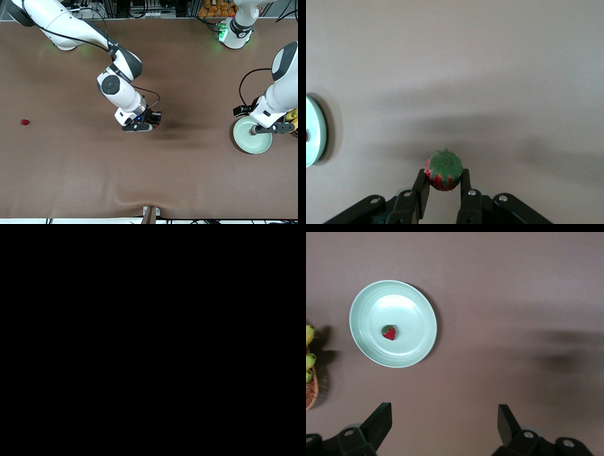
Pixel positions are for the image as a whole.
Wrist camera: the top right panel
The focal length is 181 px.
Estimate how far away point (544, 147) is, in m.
0.248
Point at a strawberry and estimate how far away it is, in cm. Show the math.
Position in the image: (442, 170)
Edges: (430, 157), (457, 184)
Size in the image = sqrt((457 - 430)^2 + (184 - 157)^2) = 38 px
Real size: about 3.1 cm
Depth = focal length * real size / size in the image = 181 * 3.1 / 38 = 14.8 cm
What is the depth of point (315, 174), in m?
0.476
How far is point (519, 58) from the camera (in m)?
0.253
